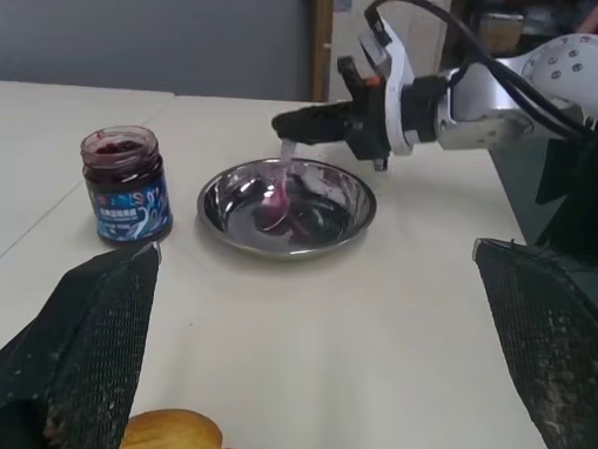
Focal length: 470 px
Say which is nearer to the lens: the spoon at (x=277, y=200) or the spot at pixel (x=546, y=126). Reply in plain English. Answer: The spot at pixel (x=546, y=126) is closer to the camera.
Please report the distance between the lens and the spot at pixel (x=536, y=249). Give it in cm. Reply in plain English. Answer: Estimated at 8.4 centimetres.
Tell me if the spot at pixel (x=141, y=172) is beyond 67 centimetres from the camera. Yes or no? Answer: No
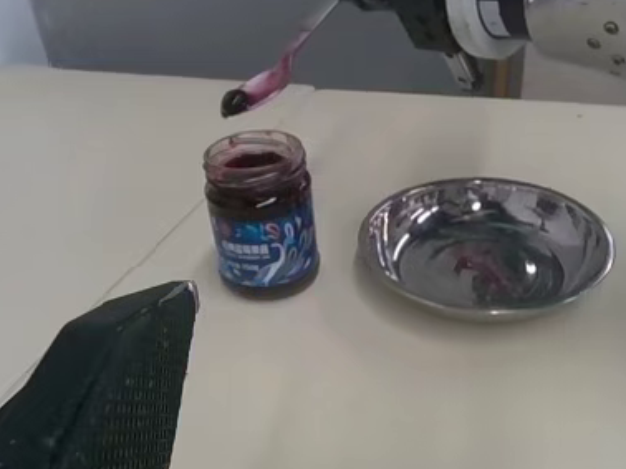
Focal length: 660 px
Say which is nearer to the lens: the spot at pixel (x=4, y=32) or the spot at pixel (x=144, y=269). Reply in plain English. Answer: The spot at pixel (x=144, y=269) is closer to the camera.
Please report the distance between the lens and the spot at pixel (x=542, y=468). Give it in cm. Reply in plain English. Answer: Estimated at 25.1 centimetres.
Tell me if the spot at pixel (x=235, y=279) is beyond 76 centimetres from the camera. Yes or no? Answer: No
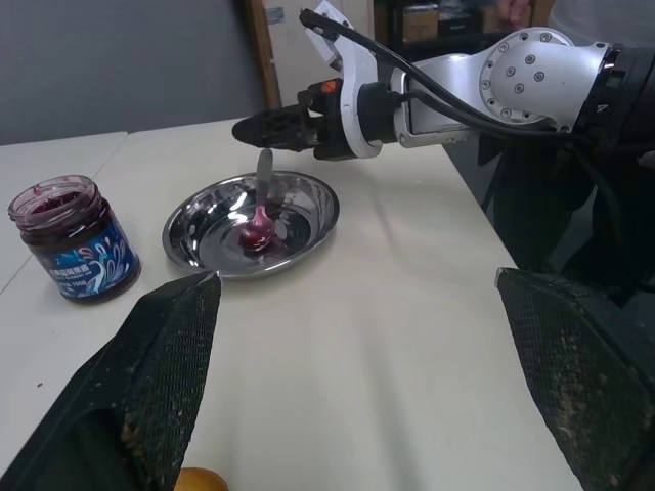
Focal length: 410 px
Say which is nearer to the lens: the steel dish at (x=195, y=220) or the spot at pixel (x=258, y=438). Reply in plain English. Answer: The spot at pixel (x=258, y=438) is closer to the camera.
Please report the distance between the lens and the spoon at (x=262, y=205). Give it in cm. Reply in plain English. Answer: Estimated at 33.7 centimetres.
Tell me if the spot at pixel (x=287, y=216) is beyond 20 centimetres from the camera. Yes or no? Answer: Yes
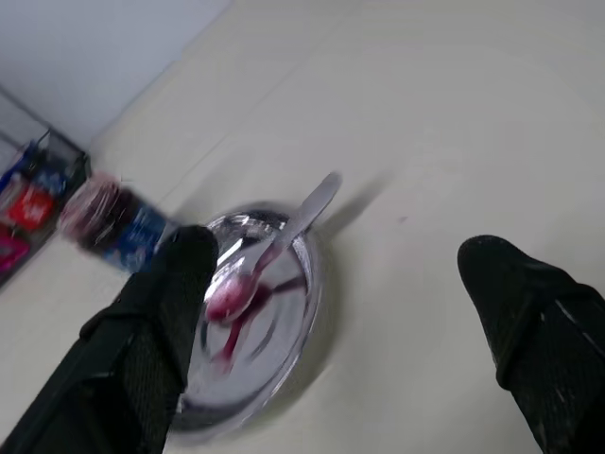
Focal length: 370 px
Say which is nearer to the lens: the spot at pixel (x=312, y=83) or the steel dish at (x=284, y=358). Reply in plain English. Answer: The steel dish at (x=284, y=358) is closer to the camera.
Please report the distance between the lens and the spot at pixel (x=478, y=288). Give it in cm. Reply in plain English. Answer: Estimated at 9.2 centimetres.
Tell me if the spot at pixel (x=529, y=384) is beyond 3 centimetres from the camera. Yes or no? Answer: Yes
